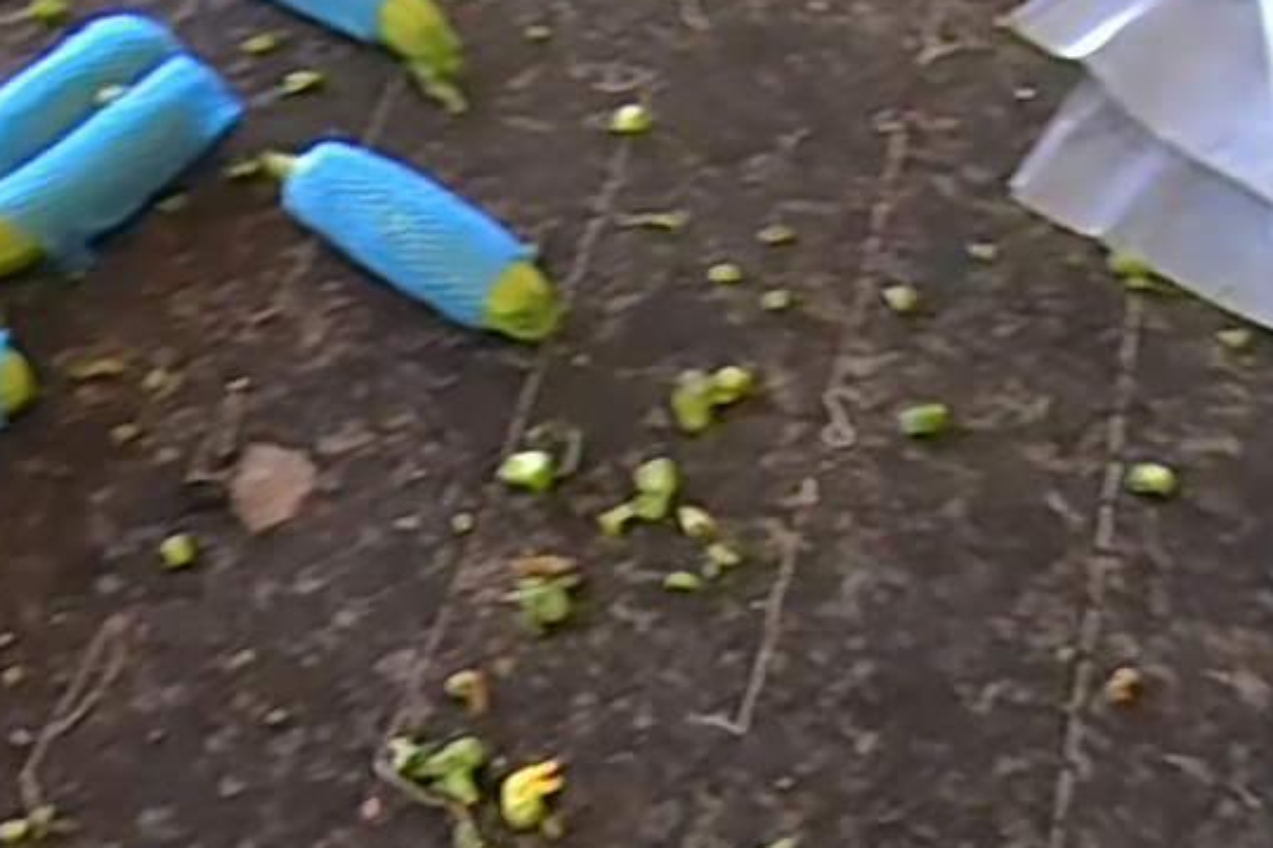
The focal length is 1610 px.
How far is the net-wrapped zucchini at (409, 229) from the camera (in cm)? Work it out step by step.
Edges: (266, 154), (552, 331)
True span: about 22.8 cm
Span in the image = sqrt((552 - 266)^2 + (331 - 154)^2) = 336 px
Depth = focal length * true span / span in the image = 1610 * 22.8 / 336 = 109.2 cm
